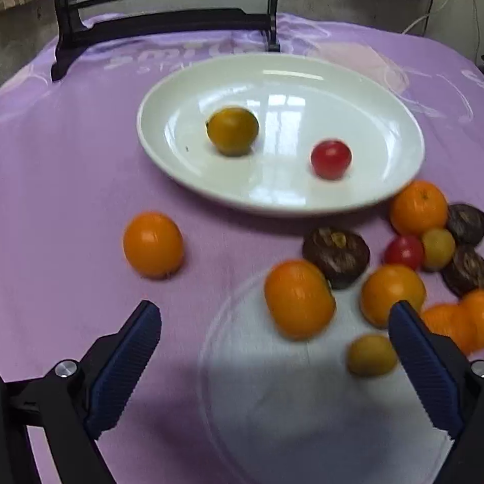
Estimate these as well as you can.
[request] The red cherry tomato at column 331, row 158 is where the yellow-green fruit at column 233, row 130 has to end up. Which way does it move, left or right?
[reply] right
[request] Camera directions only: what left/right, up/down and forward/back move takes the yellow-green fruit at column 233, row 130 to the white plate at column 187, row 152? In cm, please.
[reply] left 4.1 cm / down 1.2 cm / forward 1.8 cm
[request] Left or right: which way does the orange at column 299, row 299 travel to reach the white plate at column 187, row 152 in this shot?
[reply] left
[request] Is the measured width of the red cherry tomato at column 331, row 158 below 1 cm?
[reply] nope
